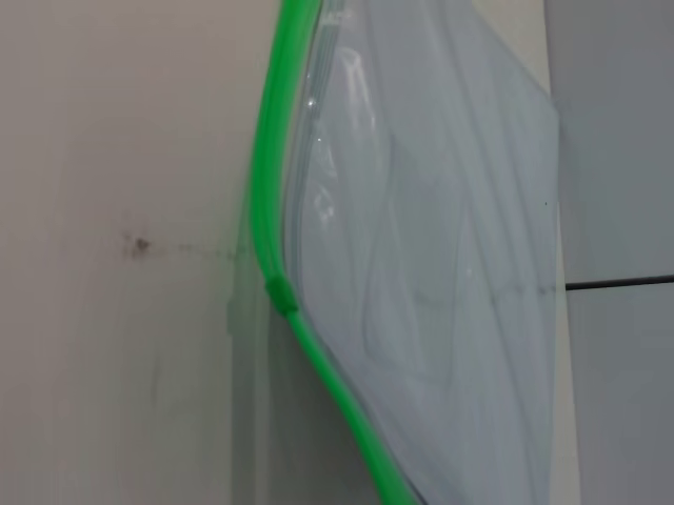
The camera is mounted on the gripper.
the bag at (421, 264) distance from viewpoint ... 11.3 inches.
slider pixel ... (281, 294)
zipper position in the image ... (272, 201)
